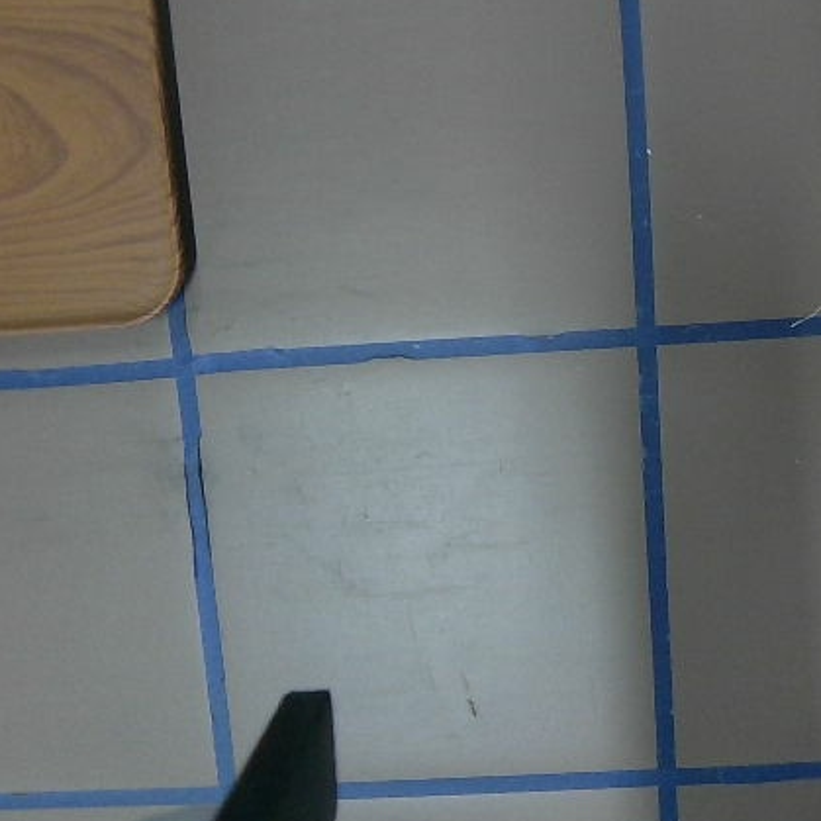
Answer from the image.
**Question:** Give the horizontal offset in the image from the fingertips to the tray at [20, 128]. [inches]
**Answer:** 10.8 inches left.

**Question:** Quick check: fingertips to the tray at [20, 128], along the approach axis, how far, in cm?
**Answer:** 31.8 centimetres.

